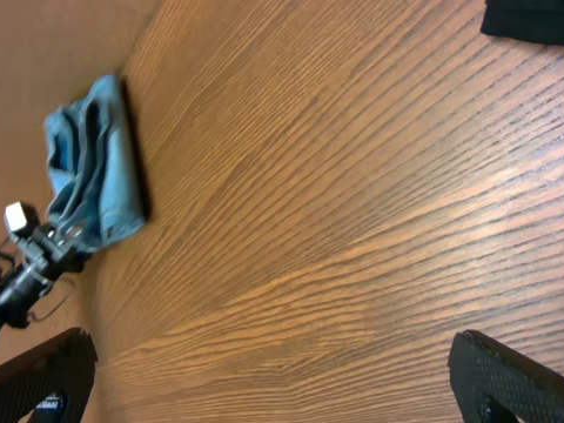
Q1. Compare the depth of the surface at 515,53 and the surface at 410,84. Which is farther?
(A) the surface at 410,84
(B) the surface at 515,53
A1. A

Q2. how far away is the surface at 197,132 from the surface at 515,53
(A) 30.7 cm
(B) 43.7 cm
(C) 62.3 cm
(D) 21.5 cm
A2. A

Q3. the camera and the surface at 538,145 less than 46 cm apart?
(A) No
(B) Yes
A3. B

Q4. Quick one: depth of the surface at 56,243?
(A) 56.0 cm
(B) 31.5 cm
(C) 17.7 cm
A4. A

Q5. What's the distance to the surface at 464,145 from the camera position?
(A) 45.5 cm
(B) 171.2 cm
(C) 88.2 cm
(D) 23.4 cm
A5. D

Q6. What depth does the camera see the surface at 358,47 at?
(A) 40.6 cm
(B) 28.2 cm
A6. B

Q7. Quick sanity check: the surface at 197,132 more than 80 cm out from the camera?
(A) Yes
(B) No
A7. B

